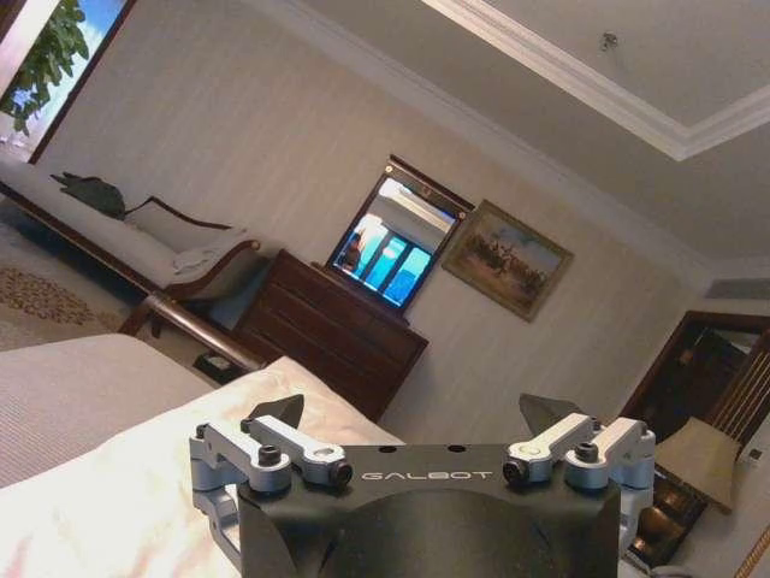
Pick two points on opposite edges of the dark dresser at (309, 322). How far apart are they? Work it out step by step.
Physical size: about 110.9 cm
Edge pixels: (258, 292), (404, 378)
Size in pixels = sqrt((404 - 258)^2 + (378 - 292)^2) = 169 px
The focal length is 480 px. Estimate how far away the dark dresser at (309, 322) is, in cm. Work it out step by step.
Depth = focal length * physical size / size in pixels = 480 * 110.9 / 169 = 315.0 cm
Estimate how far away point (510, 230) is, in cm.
355.2
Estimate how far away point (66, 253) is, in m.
3.258
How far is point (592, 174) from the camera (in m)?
3.337
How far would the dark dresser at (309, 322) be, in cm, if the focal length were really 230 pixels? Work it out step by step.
Depth = focal length * physical size / size in pixels = 230 * 110.9 / 169 = 150.9 cm
